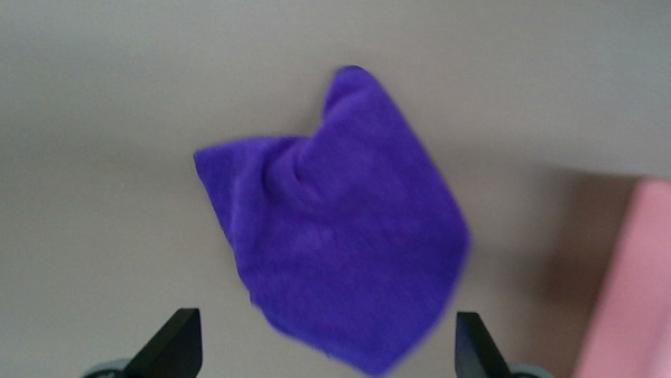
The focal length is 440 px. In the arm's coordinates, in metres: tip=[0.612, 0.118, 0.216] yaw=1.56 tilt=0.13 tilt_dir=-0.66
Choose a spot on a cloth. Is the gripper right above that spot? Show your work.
Cloth: pixel (336, 229)
Where the gripper would land: (364, 183)
Gap right in the image ≈ -0.026 m
Gap up in the image ≈ -0.044 m
Image right, in the arm's axes = (cos(yaw), sin(yaw)) = (cos(1.56), sin(1.56)) = (0.011, 1.000)
Image up, in the arm's axes = (-sin(yaw), cos(yaw)) = (-1.000, 0.011)
Move = gap right × image right + gap up × image up = -0.026 × (0.011, 1.000) + (-0.044) × (-1.000, 0.011) = (0.044, -0.026) m
Goal = tip + move = (0.612, 0.118) + (0.044, -0.026) = (0.656, 0.092) m
Distance to move = √(0.044² + (-0.026)²) = 0.051 m
Lined up (within 0.02 m)? 0.051 ≥ 0.02, so no
